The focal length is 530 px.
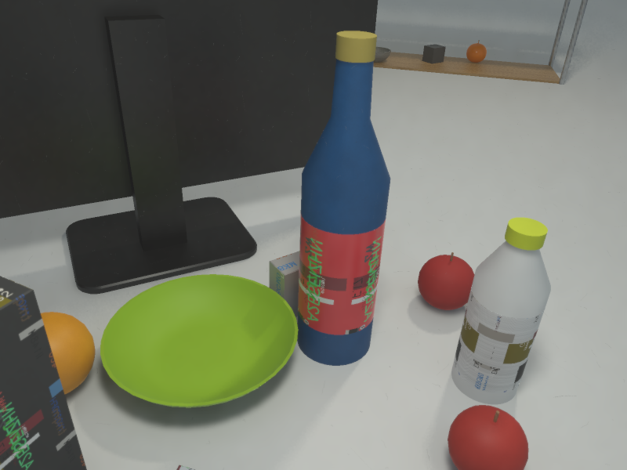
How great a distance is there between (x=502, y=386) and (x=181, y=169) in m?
0.438

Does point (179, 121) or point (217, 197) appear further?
point (217, 197)

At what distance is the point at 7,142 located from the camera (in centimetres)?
55.2

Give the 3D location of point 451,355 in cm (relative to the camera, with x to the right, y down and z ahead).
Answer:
(14.0, 12.2, 53.4)

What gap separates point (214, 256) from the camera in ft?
2.141

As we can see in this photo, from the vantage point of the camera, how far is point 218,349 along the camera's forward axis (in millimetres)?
522

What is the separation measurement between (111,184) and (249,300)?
0.729 feet

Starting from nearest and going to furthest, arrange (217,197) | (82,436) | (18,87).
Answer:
1. (82,436)
2. (18,87)
3. (217,197)

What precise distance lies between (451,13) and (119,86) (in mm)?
2348

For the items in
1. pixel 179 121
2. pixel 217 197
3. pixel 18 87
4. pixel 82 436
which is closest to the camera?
pixel 82 436

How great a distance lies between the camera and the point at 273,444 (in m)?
0.436

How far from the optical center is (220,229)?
0.710 meters

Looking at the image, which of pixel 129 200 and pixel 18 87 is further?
pixel 129 200

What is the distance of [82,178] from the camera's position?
0.605 meters

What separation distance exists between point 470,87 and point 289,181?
77.2 centimetres

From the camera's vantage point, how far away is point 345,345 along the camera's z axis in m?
0.503

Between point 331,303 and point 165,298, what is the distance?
0.625 ft

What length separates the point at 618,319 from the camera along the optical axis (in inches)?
23.34

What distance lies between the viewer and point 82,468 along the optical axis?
358 mm

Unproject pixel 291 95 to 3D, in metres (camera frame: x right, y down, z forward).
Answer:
(-0.029, -0.179, 0.673)

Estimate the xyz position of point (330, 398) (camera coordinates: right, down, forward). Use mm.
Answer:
(15, 149, 480)

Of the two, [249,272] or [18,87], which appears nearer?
[18,87]

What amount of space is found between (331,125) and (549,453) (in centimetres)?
32.6
